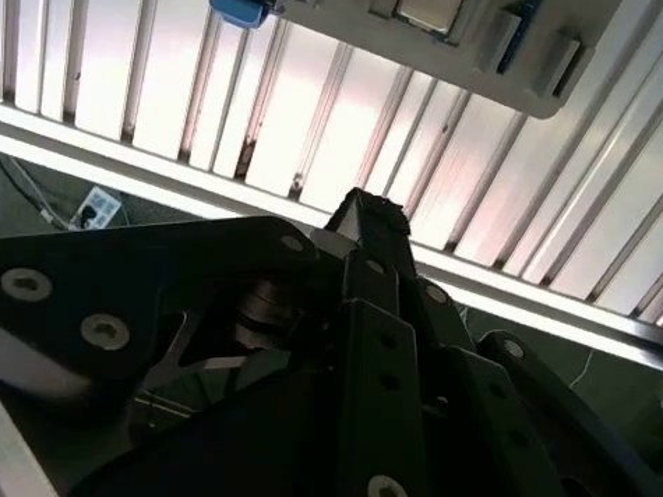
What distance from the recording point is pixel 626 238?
0.395m

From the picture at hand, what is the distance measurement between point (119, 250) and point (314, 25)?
0.898 feet

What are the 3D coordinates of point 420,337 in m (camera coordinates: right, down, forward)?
(0.019, 0.018, 0.115)

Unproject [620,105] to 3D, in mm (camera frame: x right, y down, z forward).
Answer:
(183, -90, 349)

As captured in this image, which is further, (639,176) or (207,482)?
(639,176)

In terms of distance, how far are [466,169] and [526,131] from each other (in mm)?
45

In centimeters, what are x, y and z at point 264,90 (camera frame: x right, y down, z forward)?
(-4.3, -10.2, 36.0)

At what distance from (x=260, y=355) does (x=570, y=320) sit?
15.23 inches

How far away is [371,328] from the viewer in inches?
3.72

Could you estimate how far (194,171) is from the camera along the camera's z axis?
1.268 ft

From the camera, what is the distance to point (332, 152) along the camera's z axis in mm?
376

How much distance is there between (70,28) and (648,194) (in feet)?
1.293

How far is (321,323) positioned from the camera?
0.114 m

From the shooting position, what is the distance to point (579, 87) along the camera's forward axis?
0.344 meters

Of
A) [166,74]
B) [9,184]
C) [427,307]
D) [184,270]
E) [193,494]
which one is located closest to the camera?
[193,494]

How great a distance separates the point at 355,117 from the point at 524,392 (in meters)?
0.278

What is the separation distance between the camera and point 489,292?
16.75 inches

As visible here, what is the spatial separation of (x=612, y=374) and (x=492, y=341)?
5.451 feet

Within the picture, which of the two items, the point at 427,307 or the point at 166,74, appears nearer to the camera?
the point at 427,307

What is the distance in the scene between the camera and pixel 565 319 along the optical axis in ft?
1.427

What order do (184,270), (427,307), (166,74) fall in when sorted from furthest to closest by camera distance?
(166,74), (427,307), (184,270)

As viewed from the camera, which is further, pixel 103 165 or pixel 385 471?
pixel 103 165

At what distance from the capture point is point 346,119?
364 millimetres
